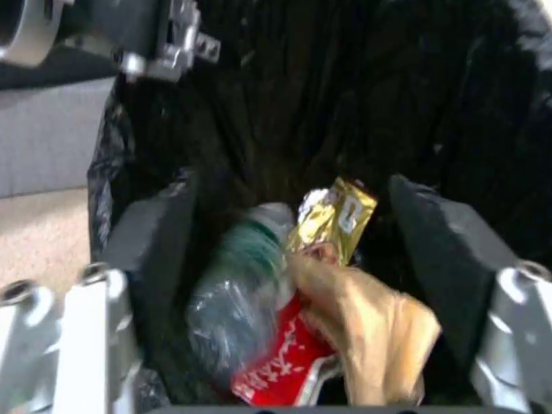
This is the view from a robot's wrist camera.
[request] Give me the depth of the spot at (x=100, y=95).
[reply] 59.3 centimetres
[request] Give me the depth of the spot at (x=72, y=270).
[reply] 55.3 centimetres
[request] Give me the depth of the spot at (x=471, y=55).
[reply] 22.2 centimetres
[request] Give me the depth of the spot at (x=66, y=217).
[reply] 62.5 centimetres
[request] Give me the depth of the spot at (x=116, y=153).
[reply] 18.3 centimetres
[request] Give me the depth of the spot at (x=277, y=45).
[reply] 25.9 centimetres
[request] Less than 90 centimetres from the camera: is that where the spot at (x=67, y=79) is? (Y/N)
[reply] Y
